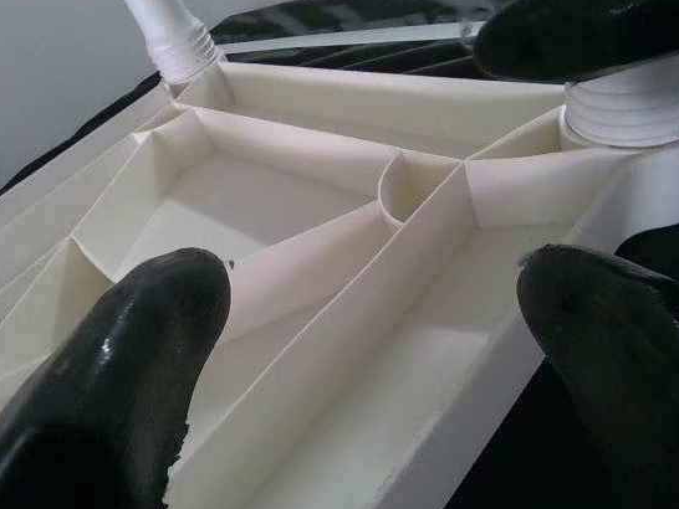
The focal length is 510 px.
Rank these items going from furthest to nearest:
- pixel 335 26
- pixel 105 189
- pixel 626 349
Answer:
pixel 335 26, pixel 105 189, pixel 626 349

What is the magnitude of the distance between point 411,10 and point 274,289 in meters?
0.304

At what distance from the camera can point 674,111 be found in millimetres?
148

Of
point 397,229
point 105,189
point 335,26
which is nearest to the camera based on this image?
point 397,229

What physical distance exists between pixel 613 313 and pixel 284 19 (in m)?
0.478

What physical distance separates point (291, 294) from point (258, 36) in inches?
14.16

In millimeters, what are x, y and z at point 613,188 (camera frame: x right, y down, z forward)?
(86, -21, 157)

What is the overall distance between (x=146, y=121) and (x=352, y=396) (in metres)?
0.267

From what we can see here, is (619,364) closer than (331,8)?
Yes

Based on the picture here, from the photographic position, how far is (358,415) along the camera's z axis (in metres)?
0.155

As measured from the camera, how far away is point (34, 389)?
0.194 ft

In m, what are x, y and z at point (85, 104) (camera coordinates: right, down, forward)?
(-0.245, -0.145, 0.476)

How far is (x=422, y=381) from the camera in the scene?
156mm

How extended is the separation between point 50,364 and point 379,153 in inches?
6.85

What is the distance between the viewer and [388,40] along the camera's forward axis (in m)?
0.366

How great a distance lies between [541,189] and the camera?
6.90 inches

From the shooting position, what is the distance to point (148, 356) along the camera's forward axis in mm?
68

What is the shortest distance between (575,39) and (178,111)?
0.274 meters

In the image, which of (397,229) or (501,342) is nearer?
(501,342)

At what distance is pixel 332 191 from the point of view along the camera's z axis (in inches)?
9.75

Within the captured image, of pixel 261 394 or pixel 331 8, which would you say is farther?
pixel 331 8

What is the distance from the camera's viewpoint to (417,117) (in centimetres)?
25.2

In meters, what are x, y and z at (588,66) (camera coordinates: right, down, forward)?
(0.063, -0.048, 0.125)
